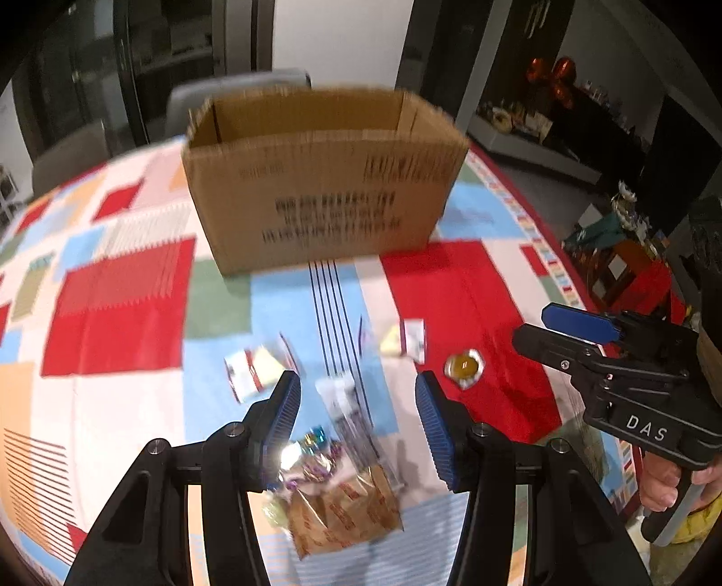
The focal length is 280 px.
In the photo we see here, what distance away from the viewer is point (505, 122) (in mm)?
1589

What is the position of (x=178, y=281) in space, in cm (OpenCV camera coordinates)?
(-19.7, -2.7, 25.9)

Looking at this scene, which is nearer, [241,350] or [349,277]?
[241,350]

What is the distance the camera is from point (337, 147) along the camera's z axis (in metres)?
0.172

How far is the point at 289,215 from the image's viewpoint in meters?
0.218

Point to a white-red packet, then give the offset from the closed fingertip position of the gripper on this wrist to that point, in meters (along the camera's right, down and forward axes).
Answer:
(250, 371), offset (-0.090, 0.020, 0.086)

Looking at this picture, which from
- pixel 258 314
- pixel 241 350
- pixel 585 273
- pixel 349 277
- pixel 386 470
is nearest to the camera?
pixel 386 470

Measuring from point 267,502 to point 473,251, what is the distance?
358 millimetres

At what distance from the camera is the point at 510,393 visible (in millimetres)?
242

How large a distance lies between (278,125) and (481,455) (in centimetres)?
34.3

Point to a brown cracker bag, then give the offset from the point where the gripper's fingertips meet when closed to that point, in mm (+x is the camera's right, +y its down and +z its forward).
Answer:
[344,514], offset (-8, 104, 17)

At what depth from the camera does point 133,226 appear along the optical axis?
294 mm

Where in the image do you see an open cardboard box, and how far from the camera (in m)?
(322, 180), 0.196 m

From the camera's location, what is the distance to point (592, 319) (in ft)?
0.422

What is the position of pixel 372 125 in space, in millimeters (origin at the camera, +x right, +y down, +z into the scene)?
(19, -225, 290)

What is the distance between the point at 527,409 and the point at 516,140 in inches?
94.23

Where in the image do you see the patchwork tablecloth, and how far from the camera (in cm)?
(122,307), 23.2 cm

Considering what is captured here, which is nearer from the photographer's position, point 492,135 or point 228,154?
point 228,154

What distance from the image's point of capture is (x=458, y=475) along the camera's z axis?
0.213 ft

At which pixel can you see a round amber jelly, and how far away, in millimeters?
[464,366], 240 millimeters

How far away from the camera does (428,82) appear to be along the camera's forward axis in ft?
7.805

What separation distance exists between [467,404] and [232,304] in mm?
245
